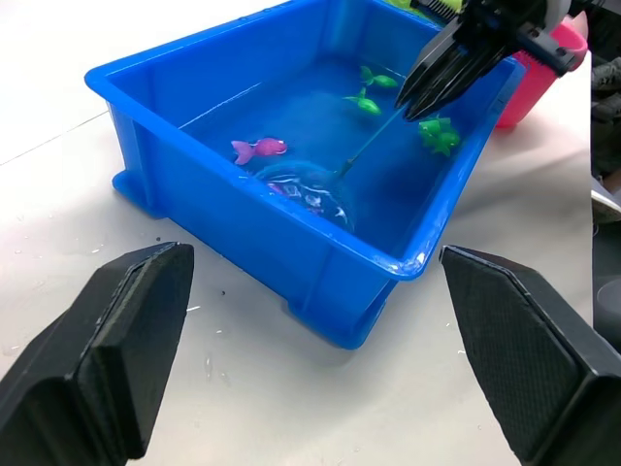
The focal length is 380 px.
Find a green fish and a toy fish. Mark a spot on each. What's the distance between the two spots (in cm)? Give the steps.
Green fish: at (365, 104), depth ~ 34.2 cm
Toy fish: at (266, 148), depth ~ 27.8 cm
Difference in the image plane ~ 9.8 cm
Depth difference = 34.2 - 27.8 = 6.4 cm
Total distance = sqrt(difference in the image plane**2 + depth difference**2) = sqrt(9.8**2 + 6.4**2) = 11.7 cm
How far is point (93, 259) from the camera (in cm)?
22.4
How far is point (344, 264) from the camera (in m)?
0.171
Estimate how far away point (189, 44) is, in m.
0.227
